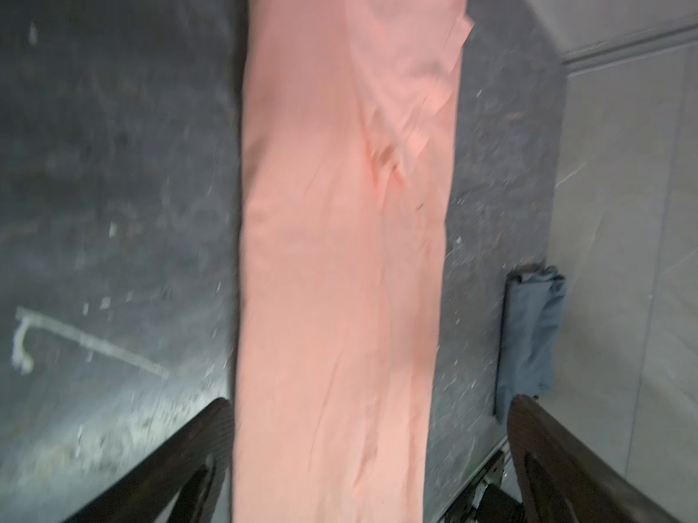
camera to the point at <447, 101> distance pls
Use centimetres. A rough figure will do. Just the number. 30
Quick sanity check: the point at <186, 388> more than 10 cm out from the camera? Yep
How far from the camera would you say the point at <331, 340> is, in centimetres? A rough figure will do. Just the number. 25
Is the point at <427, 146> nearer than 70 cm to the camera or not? Yep
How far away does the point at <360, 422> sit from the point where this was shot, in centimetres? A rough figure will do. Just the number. 29
